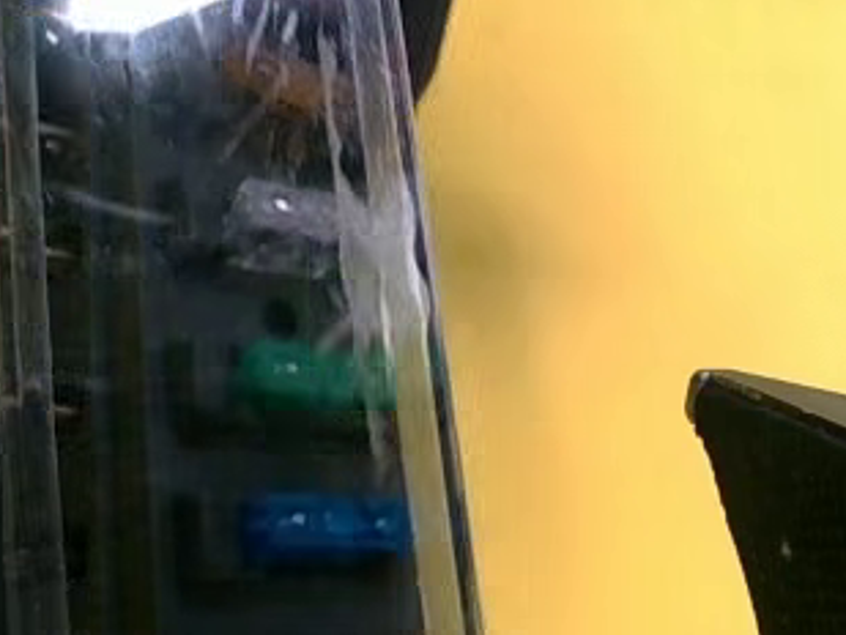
### Find the distance between the teal fuse near (280,376) and the camera.
approx. 11.2 cm

### Find the distance between the blue fuse near (286,526) and the camera.
approx. 10.7 cm

### Quick question, how long is the blue fuse near (286,526)?
approx. 1.7 cm

